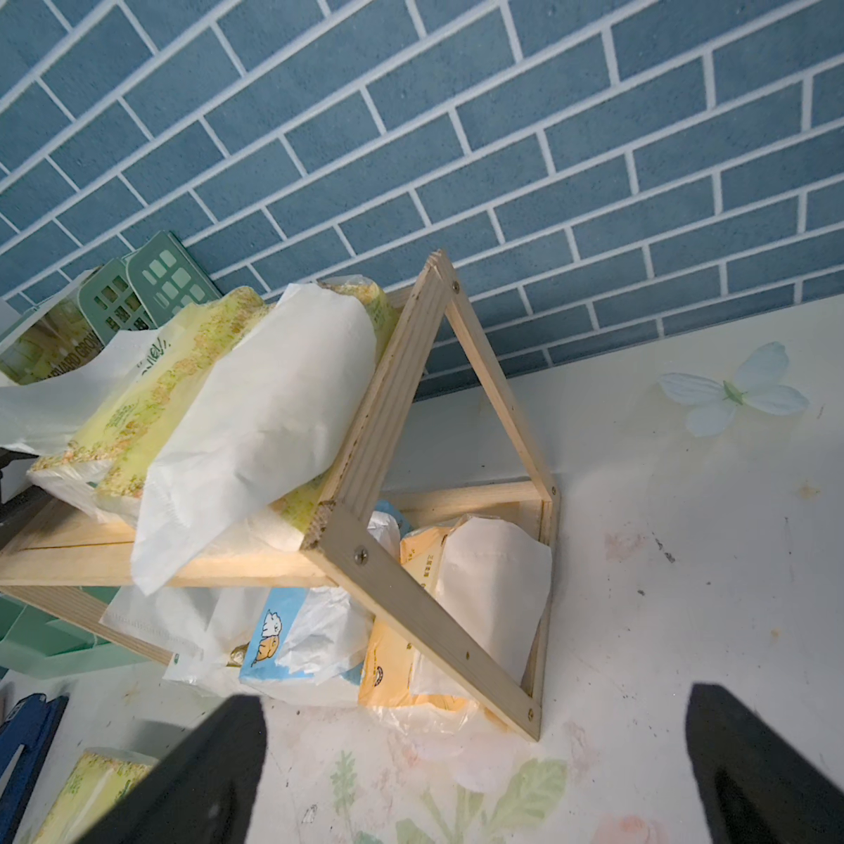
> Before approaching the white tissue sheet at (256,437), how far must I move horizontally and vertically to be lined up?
Move the gripper 2.8 inches to the left and 0.6 inches up.
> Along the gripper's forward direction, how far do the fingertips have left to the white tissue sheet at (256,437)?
3.2 inches more.
